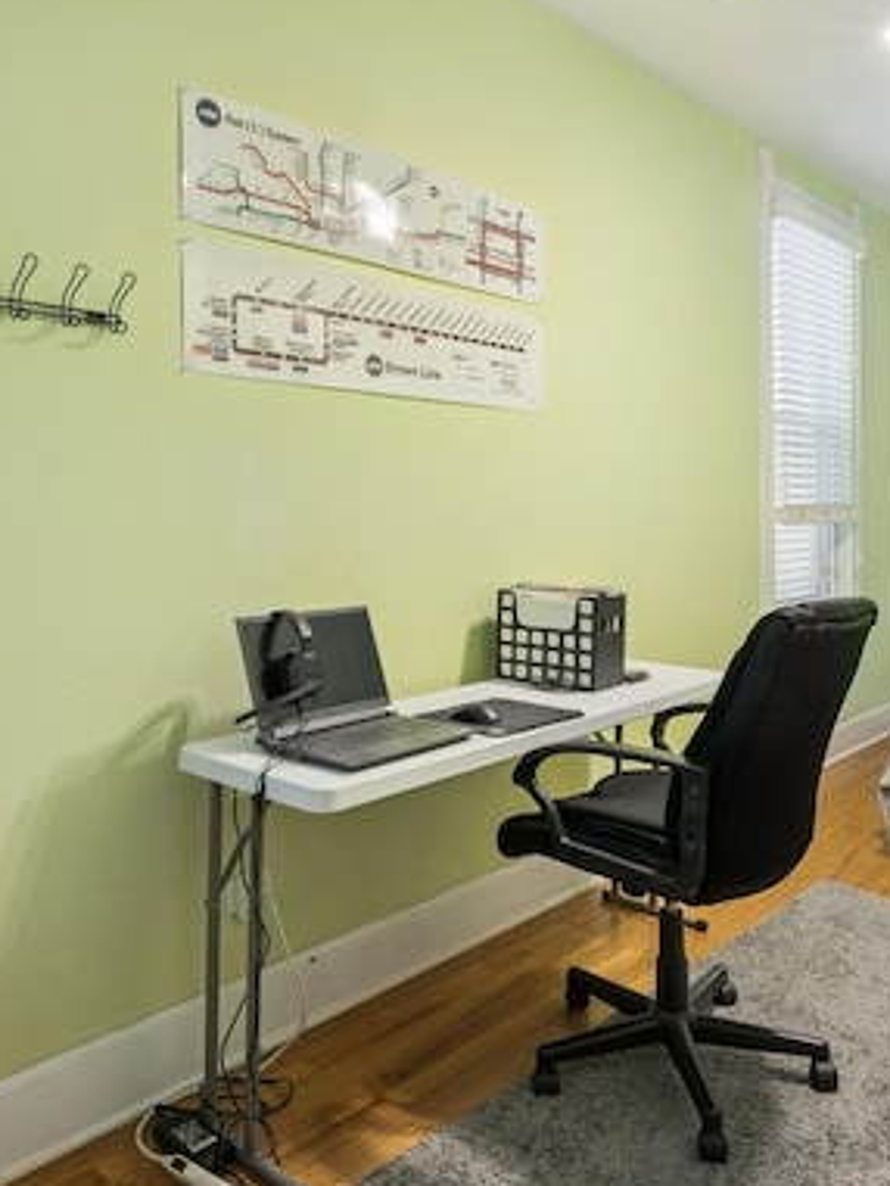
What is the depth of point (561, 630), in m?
2.588
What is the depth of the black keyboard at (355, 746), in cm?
190.9
